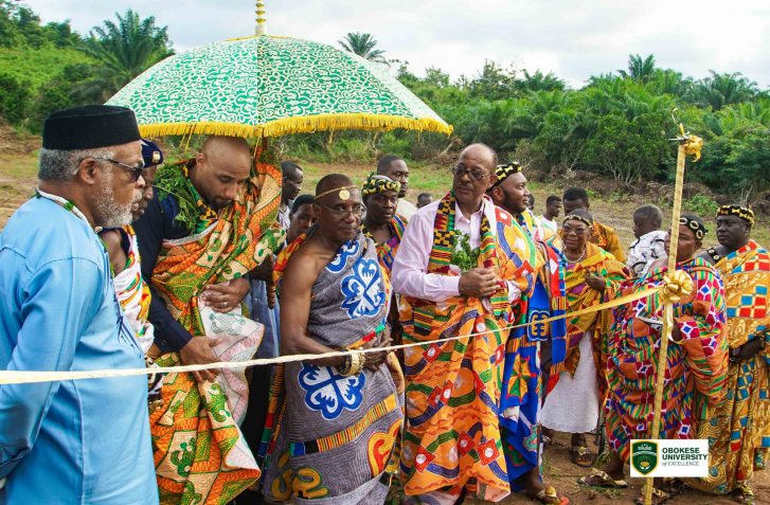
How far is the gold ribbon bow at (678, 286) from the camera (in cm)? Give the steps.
Opposite edges: (660, 290), (692, 290)
Physical size ~ 17.2 cm
Apparent size = 692 - 660 = 32 px
Focal length ~ 600 px
Depth = focal length * physical size / apparent size = 600 * 17.2 / 32 = 322.5 cm
